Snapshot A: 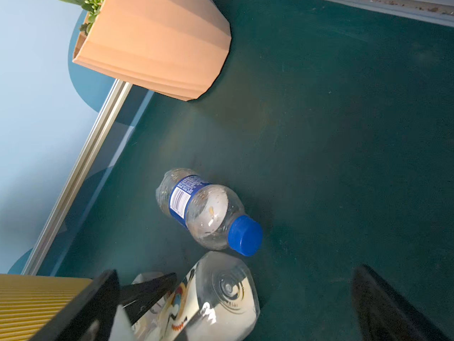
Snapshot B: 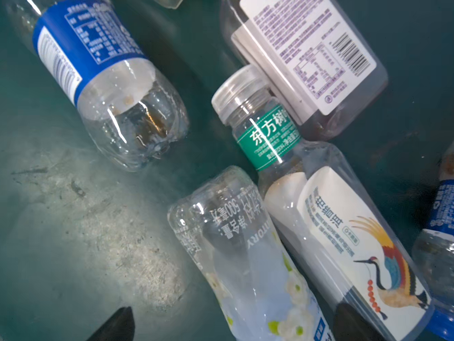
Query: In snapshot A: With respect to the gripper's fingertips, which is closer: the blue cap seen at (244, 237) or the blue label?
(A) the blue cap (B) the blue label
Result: (A)
